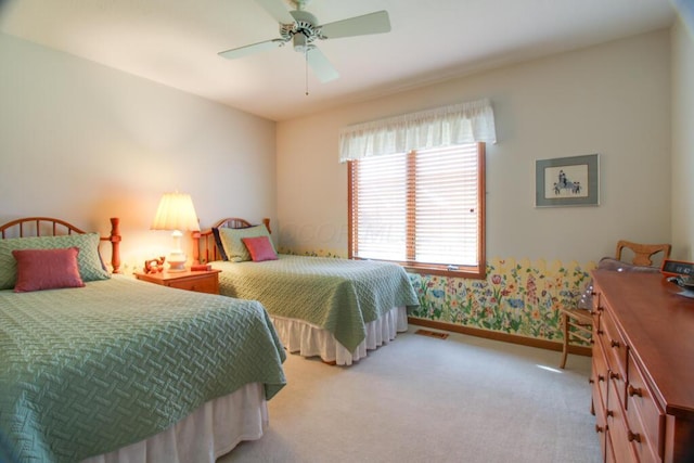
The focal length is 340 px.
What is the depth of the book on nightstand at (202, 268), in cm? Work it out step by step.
Endpoints: (190, 268), (211, 267)
True span ≈ 19.9 cm
Span in pixels = √((211 - 190)² + (268 - 267)²) = 21 px
Depth = focal length × true span / span in pixels = 340 × 19.9 / 21 = 322.2 cm
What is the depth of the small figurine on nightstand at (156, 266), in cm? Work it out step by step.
Endpoints: (144, 264), (164, 264)
True span ≈ 18.8 cm
Span in pixels = 164 - 144 = 20 px
Depth = focal length × true span / span in pixels = 340 × 18.8 / 20 = 319.6 cm
